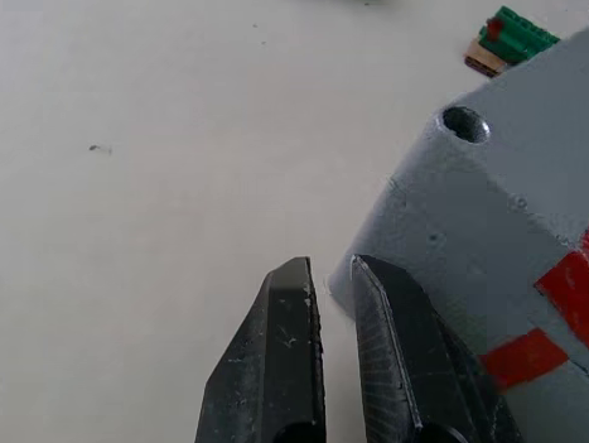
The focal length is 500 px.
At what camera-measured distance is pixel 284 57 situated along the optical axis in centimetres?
17.3

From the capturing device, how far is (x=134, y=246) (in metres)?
0.117

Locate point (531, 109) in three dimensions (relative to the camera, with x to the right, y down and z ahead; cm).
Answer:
(4.3, -2.0, 9.0)

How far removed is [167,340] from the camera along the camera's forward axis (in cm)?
10.6

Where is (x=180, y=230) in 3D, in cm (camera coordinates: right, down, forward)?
(-2.8, 0.2, 12.2)

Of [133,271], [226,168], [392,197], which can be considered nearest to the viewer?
[392,197]

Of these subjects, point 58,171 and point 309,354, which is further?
point 58,171

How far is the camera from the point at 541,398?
0.269 ft

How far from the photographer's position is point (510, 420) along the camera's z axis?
0.064 metres

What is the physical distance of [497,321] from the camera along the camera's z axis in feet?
0.276

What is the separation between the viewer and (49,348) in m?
0.099

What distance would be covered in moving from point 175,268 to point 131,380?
0.028 meters

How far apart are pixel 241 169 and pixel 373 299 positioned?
68mm

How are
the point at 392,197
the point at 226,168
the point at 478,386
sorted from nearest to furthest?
the point at 478,386 → the point at 392,197 → the point at 226,168

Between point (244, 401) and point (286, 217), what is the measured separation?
7.3cm

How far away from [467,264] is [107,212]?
84mm

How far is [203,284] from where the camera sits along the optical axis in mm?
115

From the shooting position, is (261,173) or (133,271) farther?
(261,173)

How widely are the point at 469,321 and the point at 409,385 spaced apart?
29mm

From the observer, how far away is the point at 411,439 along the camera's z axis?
0.060 metres

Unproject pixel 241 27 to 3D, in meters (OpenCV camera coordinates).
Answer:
(-0.019, -0.069, 0.176)

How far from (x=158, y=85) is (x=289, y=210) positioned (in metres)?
0.057

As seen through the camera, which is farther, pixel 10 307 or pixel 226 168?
pixel 226 168
